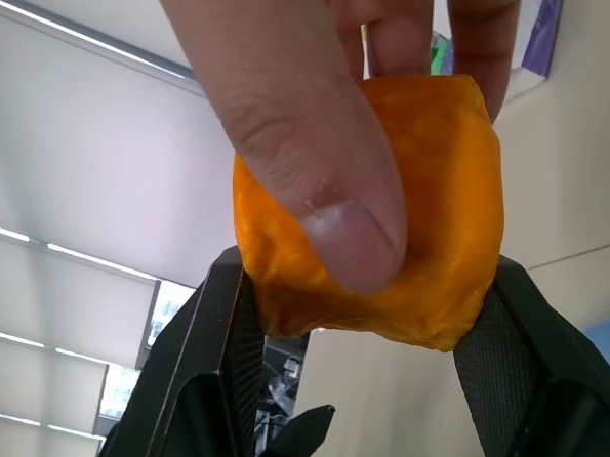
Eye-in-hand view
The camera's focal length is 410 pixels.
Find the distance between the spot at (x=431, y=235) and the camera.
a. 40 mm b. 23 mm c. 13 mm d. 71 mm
d

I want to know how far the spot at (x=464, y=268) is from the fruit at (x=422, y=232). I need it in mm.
9 mm

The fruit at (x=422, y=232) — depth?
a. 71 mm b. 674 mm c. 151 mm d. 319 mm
a

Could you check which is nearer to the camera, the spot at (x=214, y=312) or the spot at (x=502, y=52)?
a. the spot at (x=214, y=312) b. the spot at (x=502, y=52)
a

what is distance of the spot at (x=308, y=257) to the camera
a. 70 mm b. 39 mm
a

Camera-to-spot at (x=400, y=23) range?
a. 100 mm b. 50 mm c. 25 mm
a

